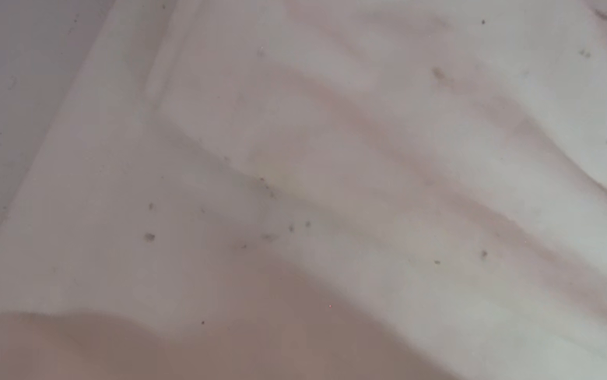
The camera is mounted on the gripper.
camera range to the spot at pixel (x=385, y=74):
18.0cm.
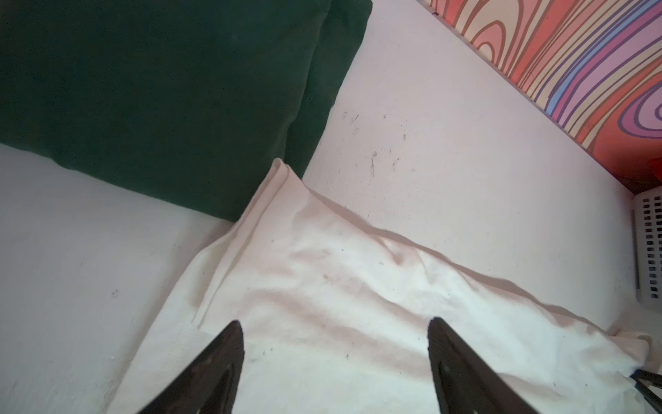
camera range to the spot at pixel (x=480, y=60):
31.1cm.
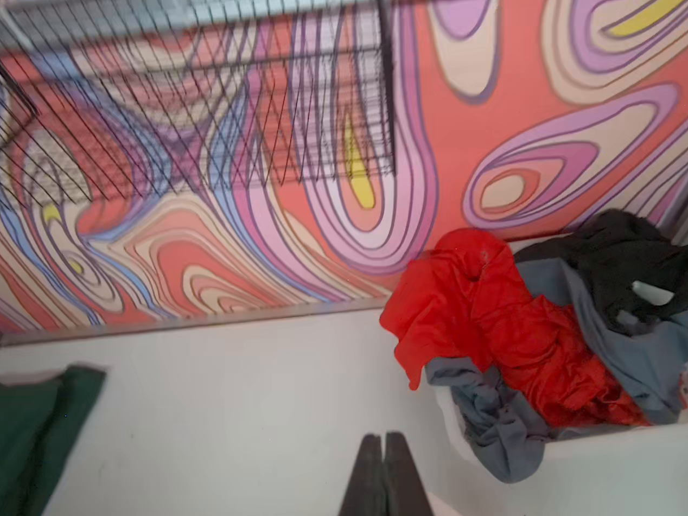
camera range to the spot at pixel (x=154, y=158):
49.1cm.
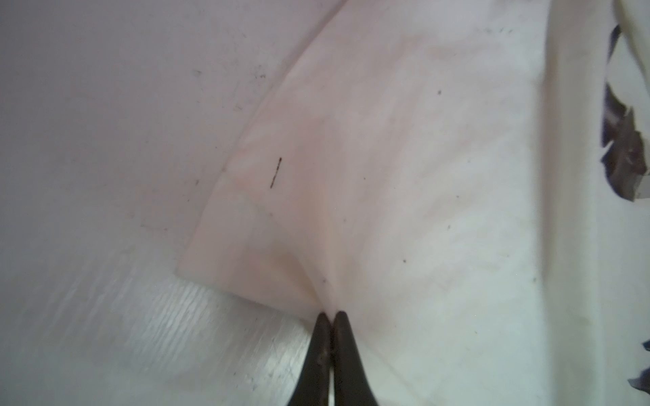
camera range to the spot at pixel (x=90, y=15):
8.6cm.
